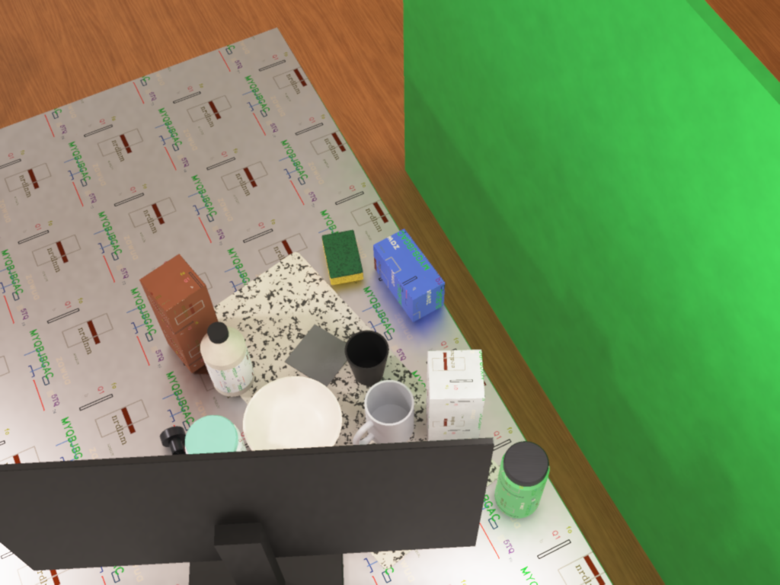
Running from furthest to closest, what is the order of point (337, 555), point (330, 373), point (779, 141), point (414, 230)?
point (414, 230) > point (330, 373) > point (337, 555) > point (779, 141)

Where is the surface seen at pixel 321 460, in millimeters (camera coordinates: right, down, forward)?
(-71, 173, 1056)

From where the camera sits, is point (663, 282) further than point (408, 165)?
No

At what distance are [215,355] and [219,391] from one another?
0.12 m

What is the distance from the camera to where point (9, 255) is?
1747mm

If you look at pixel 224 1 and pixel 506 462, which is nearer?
pixel 506 462

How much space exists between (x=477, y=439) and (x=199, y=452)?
1.788ft

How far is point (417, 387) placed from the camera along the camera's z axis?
1.61 m

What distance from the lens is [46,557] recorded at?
4.267ft

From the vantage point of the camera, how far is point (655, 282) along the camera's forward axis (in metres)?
1.58

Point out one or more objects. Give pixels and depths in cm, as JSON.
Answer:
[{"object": "tile", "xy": [318, 356], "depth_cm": 163.4}, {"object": "box", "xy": [409, 275], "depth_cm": 162.5}]

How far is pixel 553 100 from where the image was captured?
1.66 metres

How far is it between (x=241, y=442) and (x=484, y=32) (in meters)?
0.84

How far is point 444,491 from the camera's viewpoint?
1.16m

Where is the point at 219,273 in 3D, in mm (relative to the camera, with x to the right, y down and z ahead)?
(-286, -33, 1721)

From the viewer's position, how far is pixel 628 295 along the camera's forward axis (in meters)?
1.69

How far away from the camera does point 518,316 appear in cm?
225.7

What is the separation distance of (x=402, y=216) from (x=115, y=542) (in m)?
1.43
